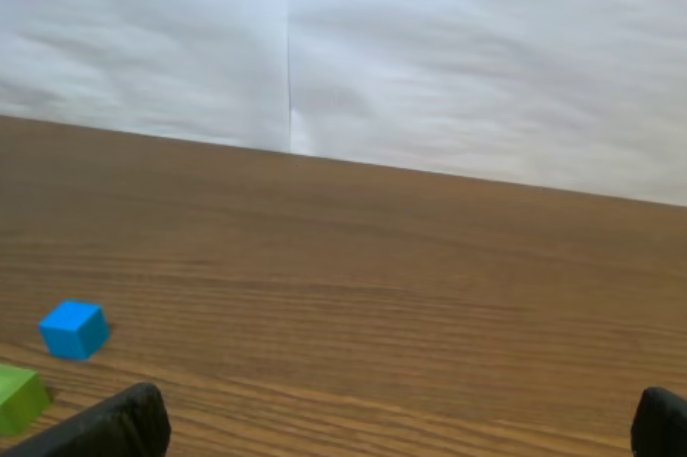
Query: Ignoring left-right and up-down, how far ahead of the fingers along the tool axis is the green cube at x=3, y=399? (in cm) Just the number.
Result: 11
Query: How far should I advance the hand so its fingertips are level with the blue cube at x=73, y=328? (in cm) Just the number.
Result: 18
Query: teleop check: sideways distance from claw to the green cube at x=3, y=399? (in cm) Just the number. Use signs: + is left.
Result: 21
Query: so is the blue cube at x=73, y=328 left of the tool tip or what
Result: Yes.
